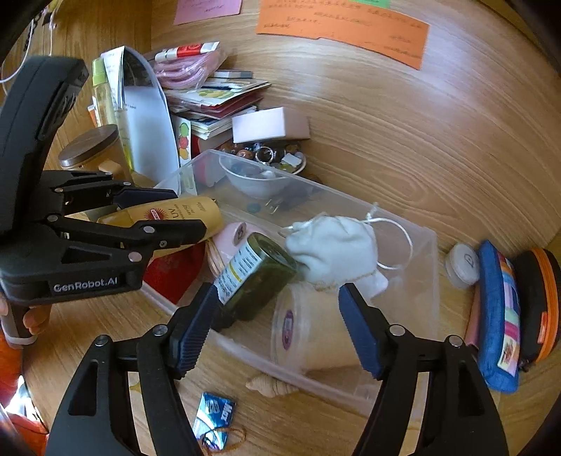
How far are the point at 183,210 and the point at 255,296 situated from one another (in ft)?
0.277

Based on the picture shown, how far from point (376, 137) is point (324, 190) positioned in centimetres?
11.6

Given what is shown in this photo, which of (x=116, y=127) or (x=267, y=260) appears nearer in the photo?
(x=267, y=260)

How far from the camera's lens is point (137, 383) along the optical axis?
12.3 centimetres

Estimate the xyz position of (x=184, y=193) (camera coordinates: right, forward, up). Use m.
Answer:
(-0.100, 0.215, 0.043)

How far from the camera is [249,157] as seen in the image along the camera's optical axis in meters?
0.238

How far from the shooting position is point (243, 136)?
0.234 m

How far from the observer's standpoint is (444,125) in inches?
6.62

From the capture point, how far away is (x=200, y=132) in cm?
21.7

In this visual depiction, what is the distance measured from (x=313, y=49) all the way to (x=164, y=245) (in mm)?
261

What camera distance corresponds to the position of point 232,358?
0.156 meters

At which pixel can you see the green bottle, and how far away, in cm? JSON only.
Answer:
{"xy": [256, 277], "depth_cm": 13.0}

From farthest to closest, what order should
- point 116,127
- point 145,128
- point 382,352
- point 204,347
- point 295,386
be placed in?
point 145,128 > point 116,127 > point 204,347 > point 295,386 > point 382,352

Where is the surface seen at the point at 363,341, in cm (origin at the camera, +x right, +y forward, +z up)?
(3.5, 7.6, -4.4)

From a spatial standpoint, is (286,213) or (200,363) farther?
(286,213)

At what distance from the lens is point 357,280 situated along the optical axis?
16.4 cm

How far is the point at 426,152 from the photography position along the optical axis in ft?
0.660

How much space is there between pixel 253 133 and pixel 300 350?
0.217 m
